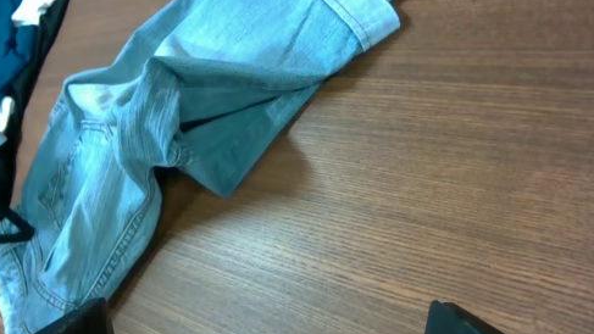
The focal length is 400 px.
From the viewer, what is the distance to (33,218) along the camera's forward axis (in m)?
0.40

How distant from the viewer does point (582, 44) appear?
246 mm

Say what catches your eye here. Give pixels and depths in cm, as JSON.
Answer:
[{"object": "shorts", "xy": [135, 139], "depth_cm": 28.2}]

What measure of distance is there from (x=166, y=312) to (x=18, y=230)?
203 mm

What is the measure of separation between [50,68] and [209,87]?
1.139ft

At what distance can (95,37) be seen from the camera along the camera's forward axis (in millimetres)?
489

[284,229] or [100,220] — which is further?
[100,220]

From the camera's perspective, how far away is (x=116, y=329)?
0.33 metres

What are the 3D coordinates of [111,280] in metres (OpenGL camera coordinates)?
(-0.160, -0.098, -0.330)

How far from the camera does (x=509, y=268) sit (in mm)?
225

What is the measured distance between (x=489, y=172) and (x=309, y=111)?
0.14 meters

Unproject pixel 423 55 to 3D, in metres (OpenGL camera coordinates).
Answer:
(0.090, 0.080, -0.288)

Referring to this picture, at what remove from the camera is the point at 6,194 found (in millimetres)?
471

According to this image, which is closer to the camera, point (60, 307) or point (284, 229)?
point (284, 229)

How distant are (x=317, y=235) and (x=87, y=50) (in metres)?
0.40

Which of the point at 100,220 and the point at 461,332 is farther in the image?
the point at 100,220

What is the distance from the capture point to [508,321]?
0.22 meters

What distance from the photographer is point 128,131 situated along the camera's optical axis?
27.8cm
